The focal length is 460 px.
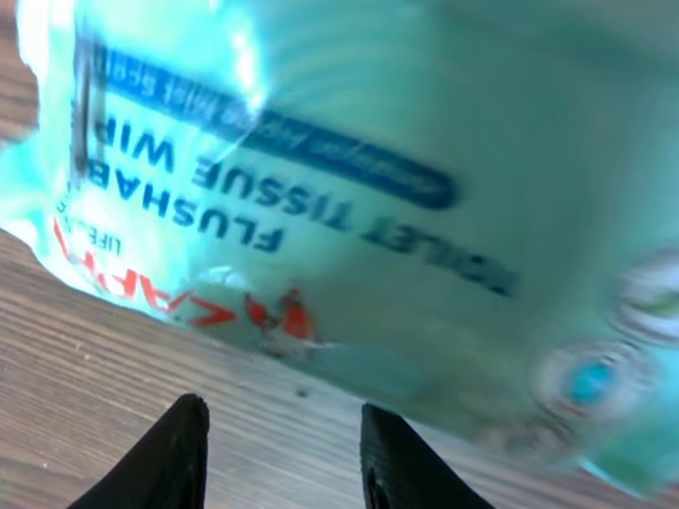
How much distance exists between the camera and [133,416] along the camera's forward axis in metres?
0.132

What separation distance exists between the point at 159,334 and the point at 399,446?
0.067 metres

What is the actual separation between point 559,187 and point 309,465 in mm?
93

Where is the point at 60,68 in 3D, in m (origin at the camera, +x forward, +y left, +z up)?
(0.075, 0.049, 0.032)

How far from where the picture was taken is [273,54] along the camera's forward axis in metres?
0.067

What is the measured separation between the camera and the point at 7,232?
4.11 inches

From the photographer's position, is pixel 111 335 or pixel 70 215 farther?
pixel 111 335

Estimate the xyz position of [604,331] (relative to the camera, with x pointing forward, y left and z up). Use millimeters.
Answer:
(81, -44, -13)

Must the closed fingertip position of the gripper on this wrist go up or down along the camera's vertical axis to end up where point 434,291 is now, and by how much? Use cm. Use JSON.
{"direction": "up", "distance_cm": 2.8}

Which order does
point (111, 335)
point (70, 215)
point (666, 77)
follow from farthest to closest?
point (111, 335), point (70, 215), point (666, 77)

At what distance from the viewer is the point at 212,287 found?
0.083m

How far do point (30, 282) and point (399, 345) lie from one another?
97 millimetres

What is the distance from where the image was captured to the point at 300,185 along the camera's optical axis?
0.245ft

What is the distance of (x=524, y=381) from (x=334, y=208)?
0.047 meters

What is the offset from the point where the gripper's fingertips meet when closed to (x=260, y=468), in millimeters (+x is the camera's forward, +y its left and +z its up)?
(34, 13, -26)

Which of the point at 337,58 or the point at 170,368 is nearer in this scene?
the point at 337,58

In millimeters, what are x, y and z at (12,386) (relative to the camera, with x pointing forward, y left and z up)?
(141, 108, -44)

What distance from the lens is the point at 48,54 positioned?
0.075m

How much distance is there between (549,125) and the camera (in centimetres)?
6.8

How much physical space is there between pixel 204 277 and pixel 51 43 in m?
0.049

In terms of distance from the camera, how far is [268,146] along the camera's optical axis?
7.3 centimetres

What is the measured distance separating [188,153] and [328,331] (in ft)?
0.132

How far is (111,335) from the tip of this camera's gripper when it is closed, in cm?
5.7

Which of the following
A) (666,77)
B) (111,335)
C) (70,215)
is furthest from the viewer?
(111,335)

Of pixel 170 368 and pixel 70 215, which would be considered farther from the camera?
pixel 170 368

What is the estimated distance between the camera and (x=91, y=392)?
13.1cm

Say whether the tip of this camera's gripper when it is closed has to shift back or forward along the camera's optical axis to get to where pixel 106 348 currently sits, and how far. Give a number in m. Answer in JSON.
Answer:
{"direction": "forward", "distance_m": 0.024}
